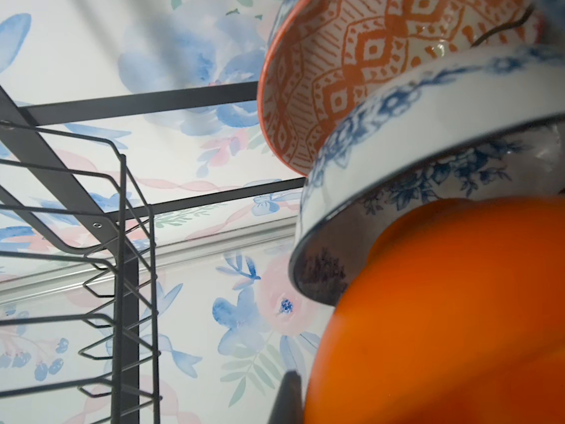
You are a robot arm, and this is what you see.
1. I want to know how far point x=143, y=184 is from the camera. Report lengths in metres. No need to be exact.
0.45 metres from the camera.
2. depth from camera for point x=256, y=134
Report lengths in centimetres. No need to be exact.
The depth is 39 centimetres.
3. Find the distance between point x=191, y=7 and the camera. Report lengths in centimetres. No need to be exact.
It's roughly 24 centimetres from the lens.
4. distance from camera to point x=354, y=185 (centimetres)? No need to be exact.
I'd say 8 centimetres.
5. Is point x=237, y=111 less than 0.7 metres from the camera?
yep
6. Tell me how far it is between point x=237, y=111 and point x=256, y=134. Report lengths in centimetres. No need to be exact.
I'd say 5 centimetres.
